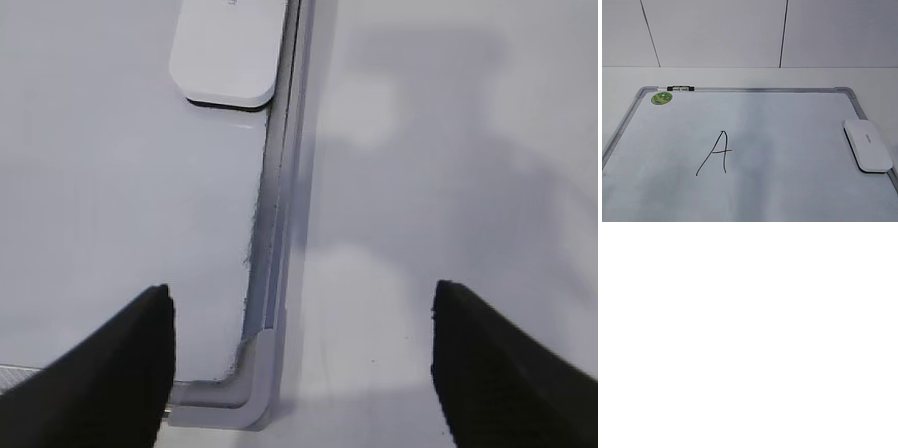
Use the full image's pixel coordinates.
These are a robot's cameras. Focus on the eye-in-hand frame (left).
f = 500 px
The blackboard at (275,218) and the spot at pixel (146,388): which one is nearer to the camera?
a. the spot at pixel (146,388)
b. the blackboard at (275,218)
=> a
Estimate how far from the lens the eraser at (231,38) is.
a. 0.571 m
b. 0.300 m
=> b
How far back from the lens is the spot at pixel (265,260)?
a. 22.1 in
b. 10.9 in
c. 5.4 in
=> b
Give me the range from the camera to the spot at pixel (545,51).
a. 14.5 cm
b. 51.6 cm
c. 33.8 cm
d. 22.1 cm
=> c
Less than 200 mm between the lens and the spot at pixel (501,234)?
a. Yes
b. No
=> b
